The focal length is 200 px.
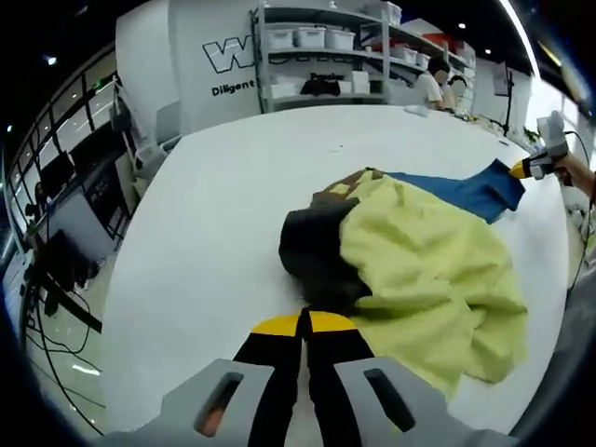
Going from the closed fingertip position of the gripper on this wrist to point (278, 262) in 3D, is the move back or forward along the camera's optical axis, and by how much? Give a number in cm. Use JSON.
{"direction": "forward", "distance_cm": 8.1}

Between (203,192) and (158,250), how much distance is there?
0.141m

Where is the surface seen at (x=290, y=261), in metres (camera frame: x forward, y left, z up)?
(0.163, 0.010, -0.031)

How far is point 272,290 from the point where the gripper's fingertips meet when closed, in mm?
64

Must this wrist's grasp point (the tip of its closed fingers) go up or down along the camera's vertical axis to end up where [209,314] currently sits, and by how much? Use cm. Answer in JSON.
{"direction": "down", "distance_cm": 3.7}

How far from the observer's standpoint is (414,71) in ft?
7.208

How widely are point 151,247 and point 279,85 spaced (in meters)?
1.962

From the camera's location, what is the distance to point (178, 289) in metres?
0.181

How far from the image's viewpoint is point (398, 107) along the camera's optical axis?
973 millimetres

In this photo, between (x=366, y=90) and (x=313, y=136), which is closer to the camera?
(x=313, y=136)

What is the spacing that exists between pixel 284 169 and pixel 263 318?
0.270 m

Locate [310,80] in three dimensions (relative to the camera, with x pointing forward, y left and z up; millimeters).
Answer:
(1803, -90, 1610)

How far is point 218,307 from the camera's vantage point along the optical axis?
16.7 centimetres

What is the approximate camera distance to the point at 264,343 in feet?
0.241

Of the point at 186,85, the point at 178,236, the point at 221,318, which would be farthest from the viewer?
the point at 186,85

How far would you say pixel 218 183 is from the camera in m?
0.344

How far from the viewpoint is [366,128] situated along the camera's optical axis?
55.5 cm

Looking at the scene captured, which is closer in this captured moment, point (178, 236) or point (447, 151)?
point (178, 236)

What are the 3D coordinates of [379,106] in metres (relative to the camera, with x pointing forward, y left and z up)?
(0.938, -0.445, 0.677)

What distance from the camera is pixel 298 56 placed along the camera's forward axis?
1.876 m

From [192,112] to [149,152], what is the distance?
724 mm

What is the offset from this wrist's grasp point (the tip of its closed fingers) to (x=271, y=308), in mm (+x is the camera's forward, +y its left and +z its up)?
(42, 26, -27)

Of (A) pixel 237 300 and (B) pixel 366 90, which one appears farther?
(B) pixel 366 90

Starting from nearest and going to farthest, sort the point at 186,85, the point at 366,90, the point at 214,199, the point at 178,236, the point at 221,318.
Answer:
the point at 221,318
the point at 178,236
the point at 214,199
the point at 186,85
the point at 366,90

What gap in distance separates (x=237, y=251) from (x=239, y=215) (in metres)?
0.067

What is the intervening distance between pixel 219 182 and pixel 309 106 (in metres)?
2.236

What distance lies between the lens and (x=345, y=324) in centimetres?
8.5
